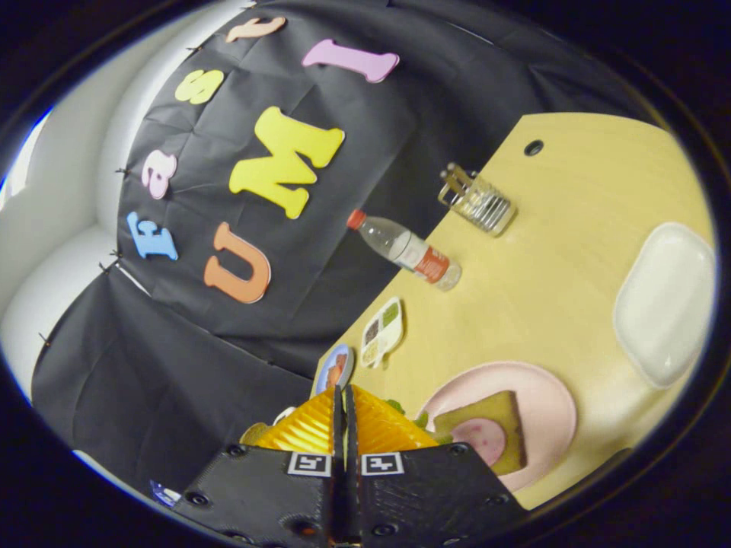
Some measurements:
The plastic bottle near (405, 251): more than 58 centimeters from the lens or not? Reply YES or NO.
NO
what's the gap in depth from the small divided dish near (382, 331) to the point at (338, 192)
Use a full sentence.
Behind the small divided dish near (382, 331), at a greater camera distance, sits the point at (338, 192), by 15.1 centimeters.
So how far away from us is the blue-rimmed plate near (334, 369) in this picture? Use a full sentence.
From the lens, the blue-rimmed plate near (334, 369) is about 68.8 centimeters away.
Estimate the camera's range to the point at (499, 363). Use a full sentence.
From where the picture was taken, the point at (499, 363) is about 22.7 centimeters away.
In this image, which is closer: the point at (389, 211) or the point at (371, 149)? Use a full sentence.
Comparing how far the point at (389, 211) and the point at (371, 149) are from the camera, the nearer is the point at (371, 149).
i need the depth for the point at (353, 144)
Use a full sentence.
Along the camera's viewing axis, the point at (353, 144) is 64.9 centimeters out.
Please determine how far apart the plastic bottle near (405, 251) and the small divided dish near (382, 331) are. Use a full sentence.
In the real scene, the plastic bottle near (405, 251) and the small divided dish near (382, 331) are separated by 26.7 centimeters, point to point.
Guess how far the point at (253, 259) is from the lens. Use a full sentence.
The point at (253, 259) sits 85.3 centimeters from the camera.
